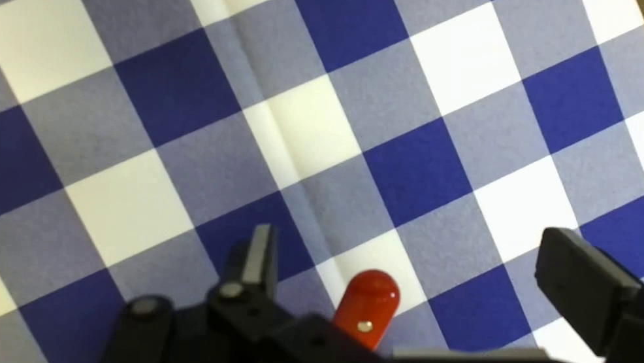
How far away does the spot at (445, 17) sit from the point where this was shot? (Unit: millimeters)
about 238 mm
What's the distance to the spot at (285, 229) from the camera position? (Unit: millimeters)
about 231 mm
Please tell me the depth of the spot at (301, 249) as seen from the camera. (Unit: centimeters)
about 23.3 cm
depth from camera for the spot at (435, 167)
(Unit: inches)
about 9.5 in
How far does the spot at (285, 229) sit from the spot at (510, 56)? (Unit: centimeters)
about 14.2 cm
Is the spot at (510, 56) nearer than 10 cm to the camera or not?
no
